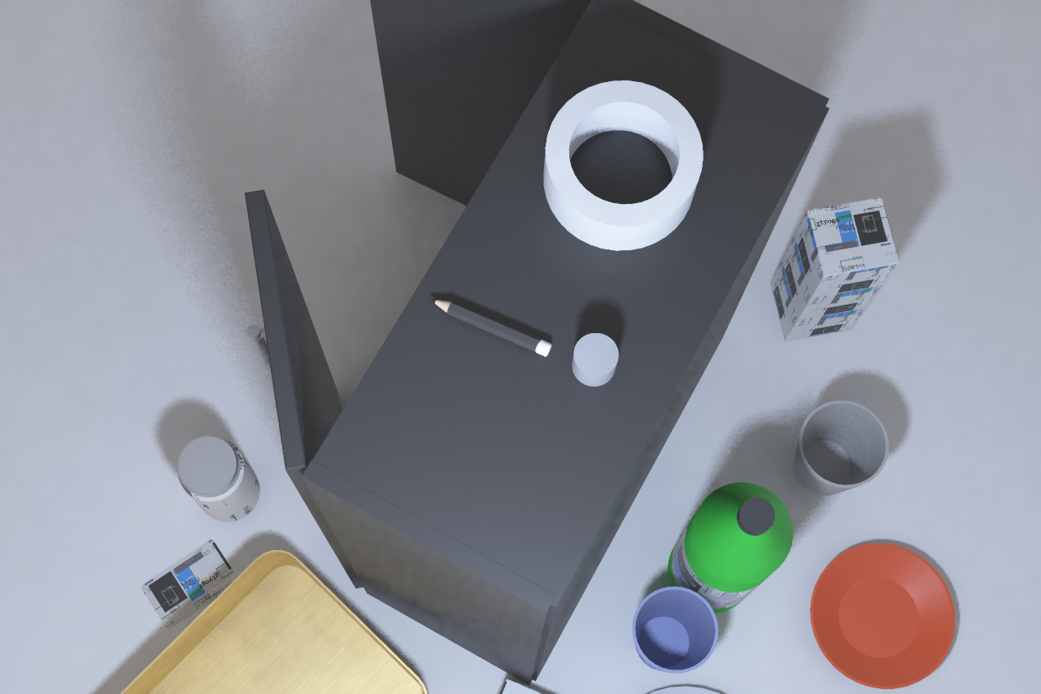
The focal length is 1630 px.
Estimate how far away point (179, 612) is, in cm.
164.9
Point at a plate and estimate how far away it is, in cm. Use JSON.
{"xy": [882, 616], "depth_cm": 165.5}
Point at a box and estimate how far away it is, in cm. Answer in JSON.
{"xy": [834, 268], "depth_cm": 153.5}
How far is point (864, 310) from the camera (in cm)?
168.0
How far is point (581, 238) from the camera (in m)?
1.149
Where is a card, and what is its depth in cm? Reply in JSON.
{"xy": [189, 584], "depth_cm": 165.7}
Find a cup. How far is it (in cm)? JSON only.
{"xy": [674, 630], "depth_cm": 164.8}
